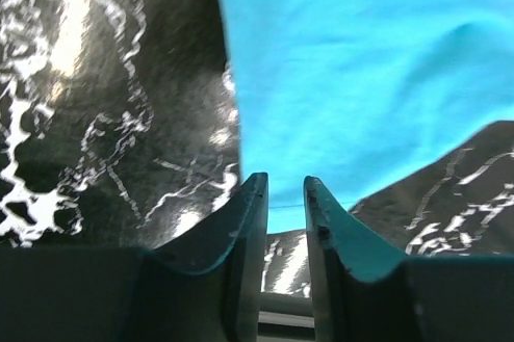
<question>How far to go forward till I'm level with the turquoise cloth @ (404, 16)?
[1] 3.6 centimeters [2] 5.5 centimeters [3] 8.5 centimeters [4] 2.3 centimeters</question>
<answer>3</answer>
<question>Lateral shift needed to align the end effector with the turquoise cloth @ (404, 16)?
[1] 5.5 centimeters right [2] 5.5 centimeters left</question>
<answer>1</answer>
